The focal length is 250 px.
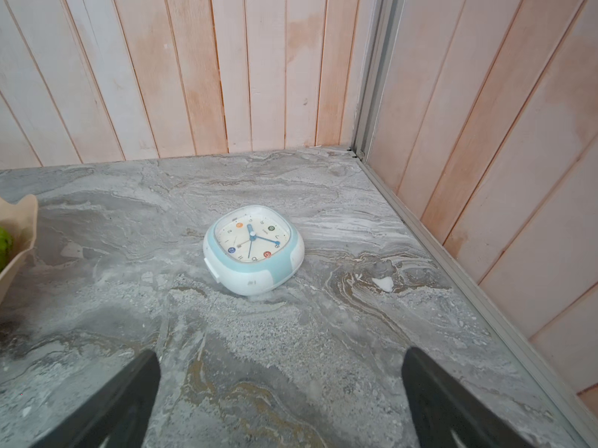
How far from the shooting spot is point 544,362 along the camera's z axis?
0.829 feet

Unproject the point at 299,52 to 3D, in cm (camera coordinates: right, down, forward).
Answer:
(-0.1, -27.5, 43.0)

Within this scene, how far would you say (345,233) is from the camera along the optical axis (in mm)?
329

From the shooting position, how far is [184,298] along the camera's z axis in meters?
0.248

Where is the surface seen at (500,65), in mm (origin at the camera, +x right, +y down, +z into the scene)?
(212, -157, 279)

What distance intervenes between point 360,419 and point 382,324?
7.9 centimetres

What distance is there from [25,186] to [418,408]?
1.871ft

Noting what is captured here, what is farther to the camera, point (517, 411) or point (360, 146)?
point (360, 146)

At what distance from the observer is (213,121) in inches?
18.17

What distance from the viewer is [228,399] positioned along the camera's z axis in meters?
0.189

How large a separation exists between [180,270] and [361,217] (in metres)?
0.239

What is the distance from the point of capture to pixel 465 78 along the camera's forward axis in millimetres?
319

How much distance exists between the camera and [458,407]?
2.95 inches

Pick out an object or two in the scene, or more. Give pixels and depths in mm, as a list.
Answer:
- small white-and-blue clock (253, 248): 251 mm

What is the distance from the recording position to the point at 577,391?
0.772 ft

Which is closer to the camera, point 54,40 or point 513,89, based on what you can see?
point 513,89

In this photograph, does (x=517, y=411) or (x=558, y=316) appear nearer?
(x=517, y=411)

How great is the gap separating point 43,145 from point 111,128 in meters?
0.128
